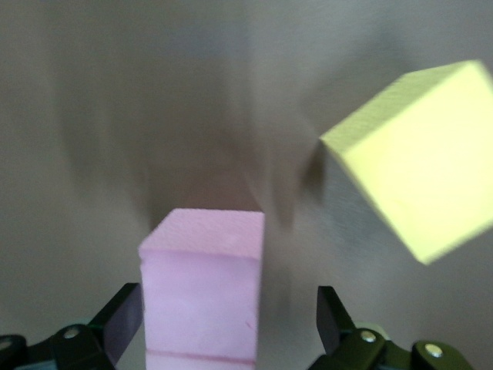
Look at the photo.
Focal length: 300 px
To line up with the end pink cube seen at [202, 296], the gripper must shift left.
